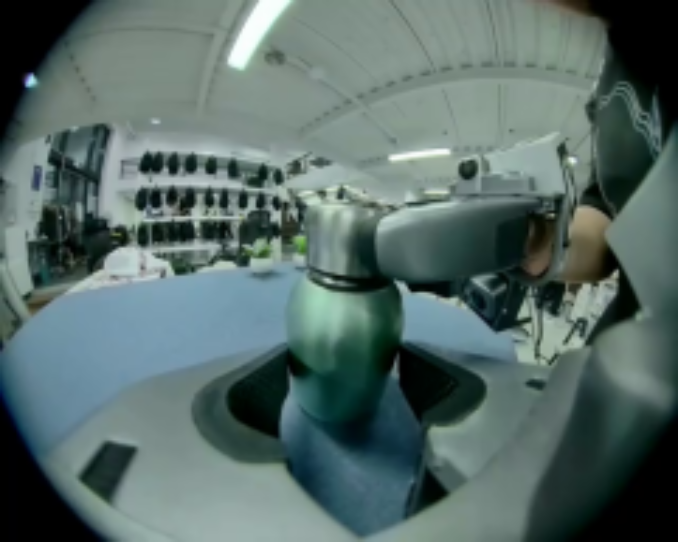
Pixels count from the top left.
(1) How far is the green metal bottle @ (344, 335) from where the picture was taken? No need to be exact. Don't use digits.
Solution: eight centimetres
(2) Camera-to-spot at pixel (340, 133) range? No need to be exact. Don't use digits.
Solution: two hundred sixty-three centimetres
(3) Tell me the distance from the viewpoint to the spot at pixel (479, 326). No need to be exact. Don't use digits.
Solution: twenty centimetres
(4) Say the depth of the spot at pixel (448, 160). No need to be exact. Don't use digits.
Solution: two hundred eighty-four centimetres
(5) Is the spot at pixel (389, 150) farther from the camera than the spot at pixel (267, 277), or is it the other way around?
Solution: the spot at pixel (389, 150)
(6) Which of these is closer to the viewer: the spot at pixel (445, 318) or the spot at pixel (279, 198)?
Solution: the spot at pixel (445, 318)
